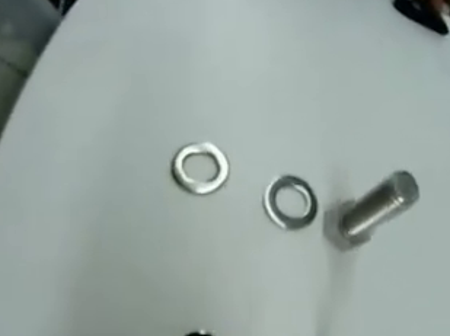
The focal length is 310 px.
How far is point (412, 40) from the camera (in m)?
0.274
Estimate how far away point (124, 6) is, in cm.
25.8
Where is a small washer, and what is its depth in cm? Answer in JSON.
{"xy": [201, 149], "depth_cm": 19.6}
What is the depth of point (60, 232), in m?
0.176
